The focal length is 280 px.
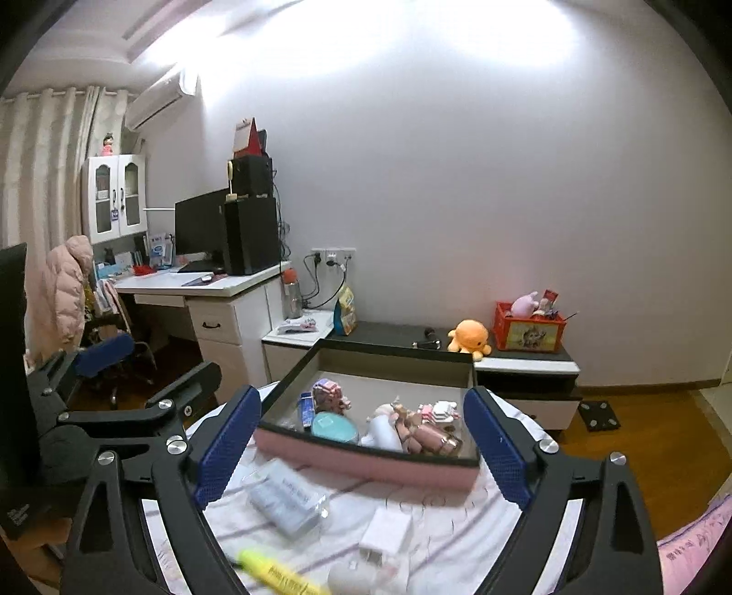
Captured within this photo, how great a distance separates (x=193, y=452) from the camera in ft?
0.214

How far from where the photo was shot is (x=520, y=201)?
110.3cm

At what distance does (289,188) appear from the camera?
4.544ft

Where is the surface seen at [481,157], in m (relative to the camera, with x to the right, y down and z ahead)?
(0.566, -0.728, 1.084)

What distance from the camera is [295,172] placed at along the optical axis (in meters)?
1.343

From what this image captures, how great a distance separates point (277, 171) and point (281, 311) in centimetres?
77.4

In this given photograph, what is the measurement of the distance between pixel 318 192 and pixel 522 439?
4.817 feet

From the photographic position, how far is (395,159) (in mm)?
1197

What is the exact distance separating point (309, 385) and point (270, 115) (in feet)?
5.043

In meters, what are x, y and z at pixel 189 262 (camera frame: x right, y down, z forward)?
(-1.141, -0.340, 1.623)

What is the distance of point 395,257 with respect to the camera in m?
1.370

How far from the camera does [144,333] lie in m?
1.518

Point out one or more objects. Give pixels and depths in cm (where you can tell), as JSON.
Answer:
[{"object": "yellow highlighter", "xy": [275, 572]}, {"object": "teal round case", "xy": [333, 426], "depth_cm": 33.4}, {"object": "pink box", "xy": [366, 462], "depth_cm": 27.9}, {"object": "blue stick", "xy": [305, 410], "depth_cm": 38.9}, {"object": "white charger", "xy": [384, 533], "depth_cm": 20.7}]

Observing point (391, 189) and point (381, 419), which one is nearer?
point (381, 419)

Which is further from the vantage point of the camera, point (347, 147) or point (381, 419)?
point (347, 147)

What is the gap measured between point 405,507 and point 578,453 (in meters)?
1.273

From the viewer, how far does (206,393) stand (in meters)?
0.129

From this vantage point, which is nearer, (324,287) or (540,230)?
(540,230)
